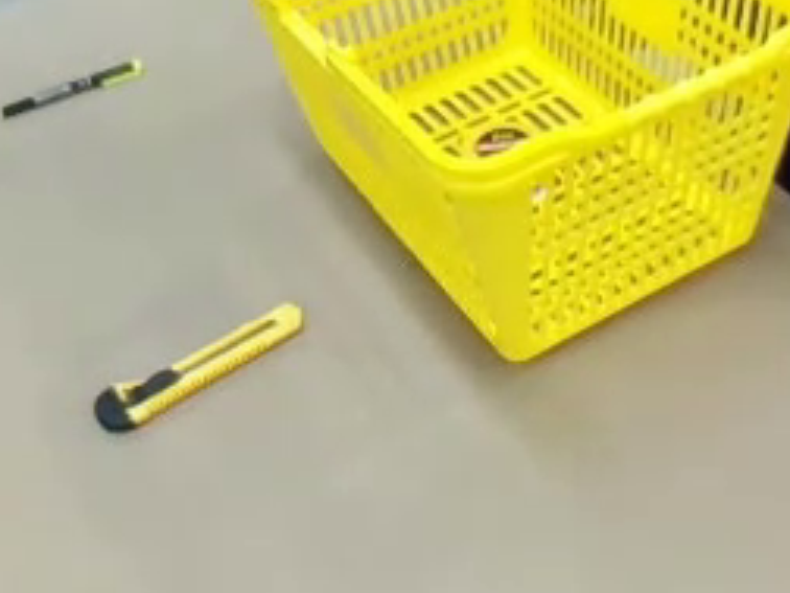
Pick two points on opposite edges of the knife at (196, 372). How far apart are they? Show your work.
Physical size ≈ 14.4 cm
Edges: (97, 420), (301, 323)
Size in pixels = √((301 − 97)² + (420 − 323)²) = 226 px
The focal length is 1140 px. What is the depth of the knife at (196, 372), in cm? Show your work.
Depth = focal length × physical size / size in pixels = 1140 × 14.4 / 226 = 72.6 cm
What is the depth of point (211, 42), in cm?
96.7
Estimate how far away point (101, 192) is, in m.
0.853
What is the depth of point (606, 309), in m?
0.671
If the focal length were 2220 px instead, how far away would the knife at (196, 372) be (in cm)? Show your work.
Depth = focal length × physical size / size in pixels = 2220 × 14.4 / 226 = 141.5 cm
